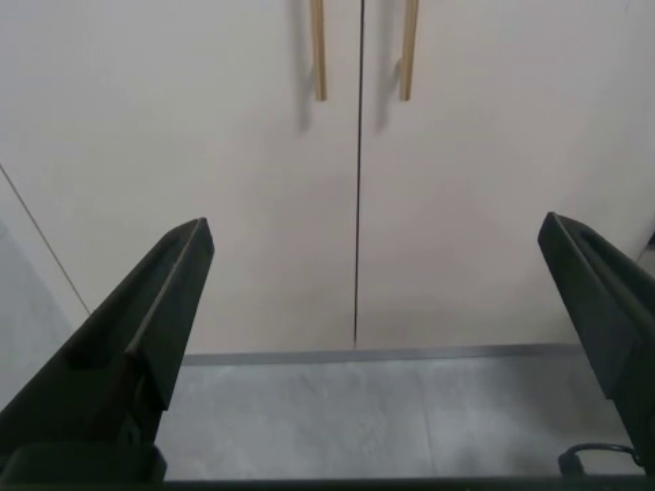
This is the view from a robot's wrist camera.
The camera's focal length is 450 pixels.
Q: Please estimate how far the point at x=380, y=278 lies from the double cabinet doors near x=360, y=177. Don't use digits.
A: Nineteen centimetres
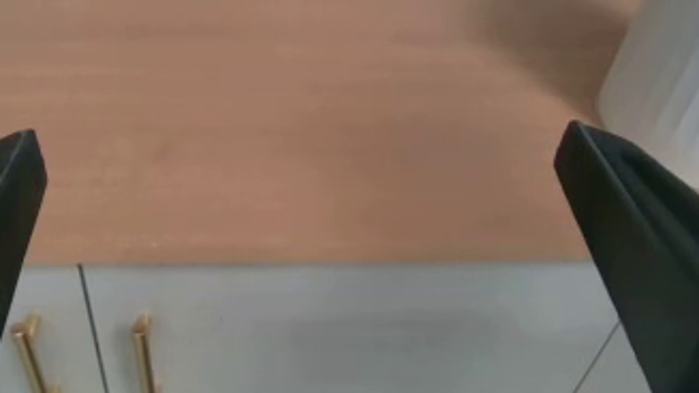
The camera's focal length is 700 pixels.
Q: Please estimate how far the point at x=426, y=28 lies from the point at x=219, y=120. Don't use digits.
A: Twenty-four centimetres
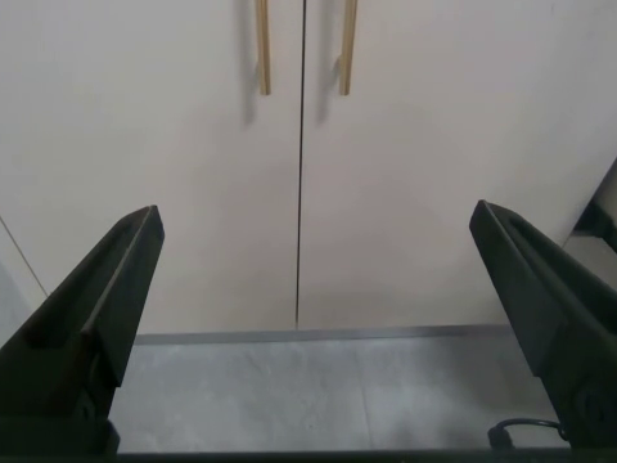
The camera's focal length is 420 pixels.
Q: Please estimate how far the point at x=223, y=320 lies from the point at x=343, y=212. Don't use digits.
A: Thirty-one centimetres
